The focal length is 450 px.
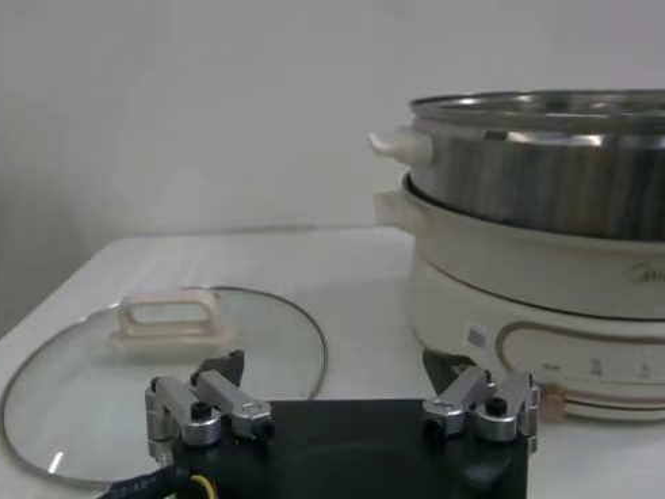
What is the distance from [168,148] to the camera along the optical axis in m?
0.69

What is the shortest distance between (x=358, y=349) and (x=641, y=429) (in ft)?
0.75

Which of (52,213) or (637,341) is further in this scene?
(52,213)

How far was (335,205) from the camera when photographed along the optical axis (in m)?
0.74

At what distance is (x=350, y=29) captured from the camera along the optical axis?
64.7cm

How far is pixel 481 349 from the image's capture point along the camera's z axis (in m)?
0.35

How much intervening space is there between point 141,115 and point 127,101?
2.8 cm

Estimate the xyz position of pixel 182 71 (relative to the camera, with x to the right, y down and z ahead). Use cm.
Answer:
(-22.3, -26.3, 64.8)

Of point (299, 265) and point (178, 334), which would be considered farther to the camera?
point (299, 265)

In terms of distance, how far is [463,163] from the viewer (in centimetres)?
31.8

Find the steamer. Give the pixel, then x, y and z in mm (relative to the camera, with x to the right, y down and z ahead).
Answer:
(578, 243), at (151, -4, 279)

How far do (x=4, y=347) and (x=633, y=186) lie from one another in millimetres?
554

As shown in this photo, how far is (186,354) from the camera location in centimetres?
41.5

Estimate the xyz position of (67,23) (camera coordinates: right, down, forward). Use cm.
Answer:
(-37.8, -32.1, 61.3)

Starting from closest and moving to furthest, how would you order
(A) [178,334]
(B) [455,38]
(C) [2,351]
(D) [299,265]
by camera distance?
(A) [178,334] → (C) [2,351] → (D) [299,265] → (B) [455,38]

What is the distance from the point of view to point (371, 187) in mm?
736

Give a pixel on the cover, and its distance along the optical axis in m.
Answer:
(79,392), 0.370 m

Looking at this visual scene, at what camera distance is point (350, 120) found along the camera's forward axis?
0.69 metres

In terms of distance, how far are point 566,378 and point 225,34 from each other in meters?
0.60
